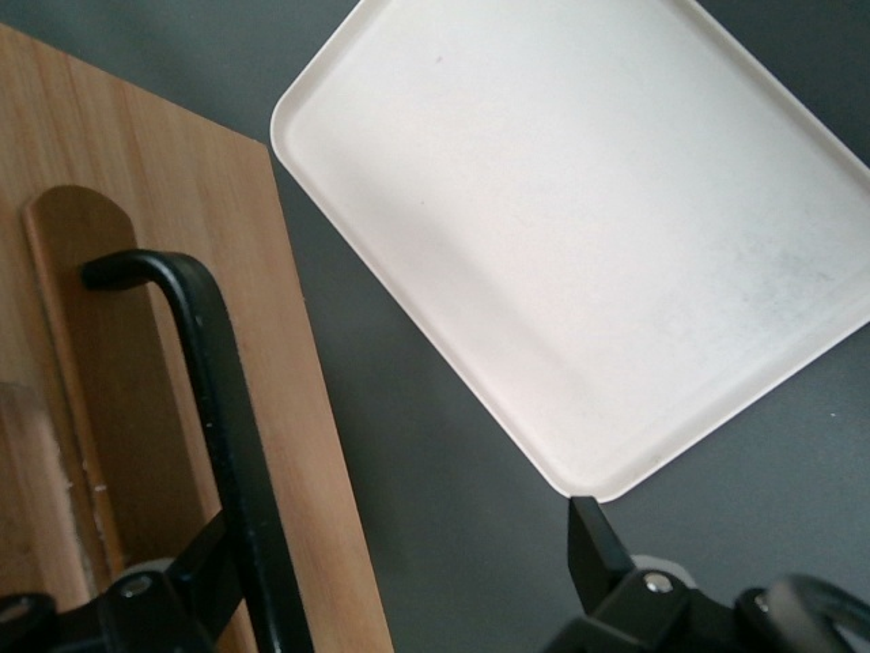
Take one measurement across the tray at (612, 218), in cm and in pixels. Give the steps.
Physical size: about 27.2 cm
Opposite edges: (419, 324), (745, 51)
Apparent size = sqrt((745 - 419)^2 + (324 - 51)^2) = 425 px
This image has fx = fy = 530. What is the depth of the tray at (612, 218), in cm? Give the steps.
Distance = focal length * physical size / apparent size = 530 * 27.2 / 425 = 33.9 cm
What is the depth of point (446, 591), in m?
0.415
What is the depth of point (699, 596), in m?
0.098
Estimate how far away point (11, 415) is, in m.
0.122
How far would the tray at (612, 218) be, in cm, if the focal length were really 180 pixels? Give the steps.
Distance = focal length * physical size / apparent size = 180 * 27.2 / 425 = 11.5 cm
